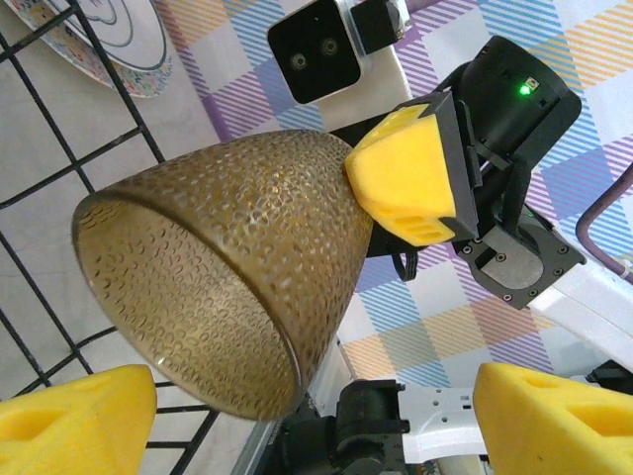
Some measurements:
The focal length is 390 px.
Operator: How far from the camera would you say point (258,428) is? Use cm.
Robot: It's about 42.4 cm away.
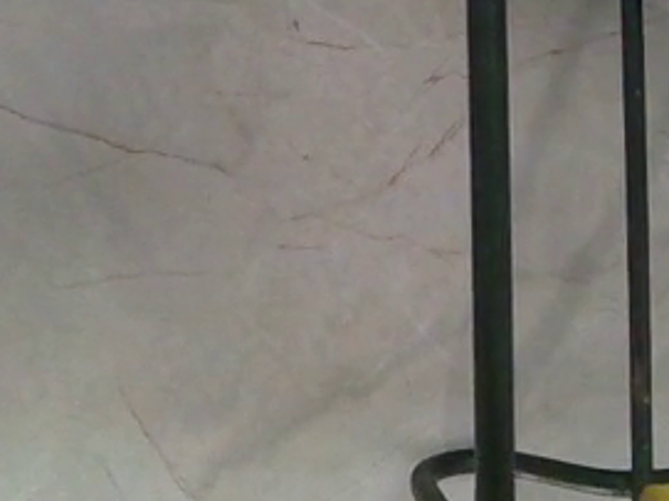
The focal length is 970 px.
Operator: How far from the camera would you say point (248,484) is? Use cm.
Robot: It's about 15.7 cm away.
